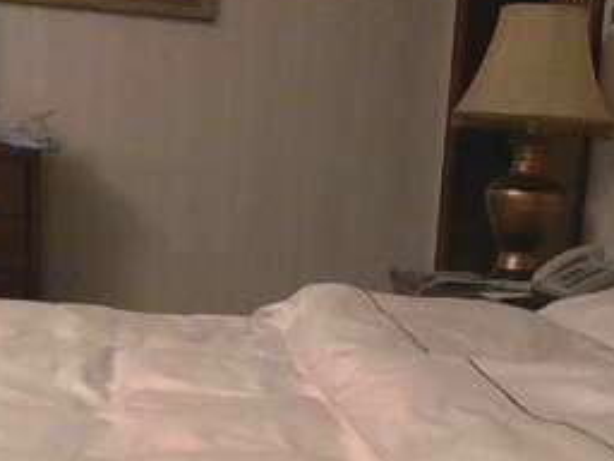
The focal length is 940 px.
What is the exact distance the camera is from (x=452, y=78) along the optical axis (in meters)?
3.91

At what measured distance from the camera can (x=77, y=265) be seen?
3.73 m

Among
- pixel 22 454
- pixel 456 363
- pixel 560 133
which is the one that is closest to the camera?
pixel 22 454

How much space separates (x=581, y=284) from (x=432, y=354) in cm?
122.8

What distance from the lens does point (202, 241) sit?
3830mm

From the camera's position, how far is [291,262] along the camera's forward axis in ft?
12.85

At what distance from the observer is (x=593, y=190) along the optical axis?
9.032ft

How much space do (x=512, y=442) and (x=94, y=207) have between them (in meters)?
3.08

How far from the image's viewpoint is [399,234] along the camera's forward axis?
13.132ft

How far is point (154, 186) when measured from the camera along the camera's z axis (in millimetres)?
3772

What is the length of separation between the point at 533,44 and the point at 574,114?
21.6 centimetres

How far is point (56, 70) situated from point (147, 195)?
575 millimetres

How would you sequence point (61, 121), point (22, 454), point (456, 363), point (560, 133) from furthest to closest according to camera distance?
point (61, 121) > point (560, 133) > point (456, 363) > point (22, 454)

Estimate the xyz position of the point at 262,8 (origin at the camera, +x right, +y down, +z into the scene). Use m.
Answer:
(-0.173, -0.856, 3.804)

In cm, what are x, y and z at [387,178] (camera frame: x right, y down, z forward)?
(33.4, -20.7, 397.3)

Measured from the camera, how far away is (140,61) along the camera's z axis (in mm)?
3723

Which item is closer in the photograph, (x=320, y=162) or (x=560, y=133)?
(x=560, y=133)

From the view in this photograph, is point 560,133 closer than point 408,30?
Yes

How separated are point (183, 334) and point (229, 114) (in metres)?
2.27

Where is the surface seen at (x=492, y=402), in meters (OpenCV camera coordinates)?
(0.199, 0.184, 0.991)

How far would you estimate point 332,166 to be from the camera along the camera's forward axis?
12.859 ft

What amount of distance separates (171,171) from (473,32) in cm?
131.8
